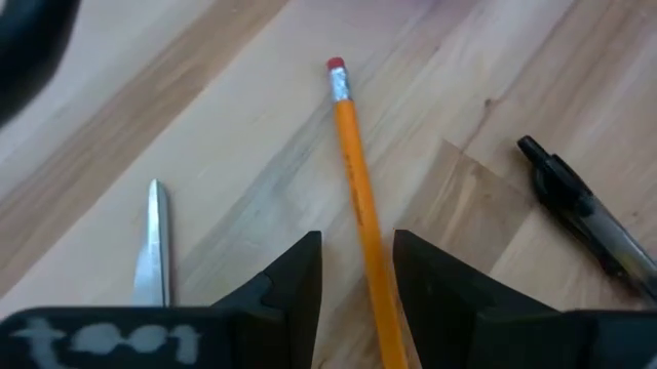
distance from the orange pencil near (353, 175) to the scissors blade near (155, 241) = 7 centimeters
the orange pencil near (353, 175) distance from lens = 12 centimeters
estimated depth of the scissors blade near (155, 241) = 12 centimeters
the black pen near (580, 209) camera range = 11 centimeters
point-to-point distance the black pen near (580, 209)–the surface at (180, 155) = 14 centimeters
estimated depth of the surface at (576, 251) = 11 centimeters
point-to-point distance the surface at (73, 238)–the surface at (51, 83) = 7 centimeters
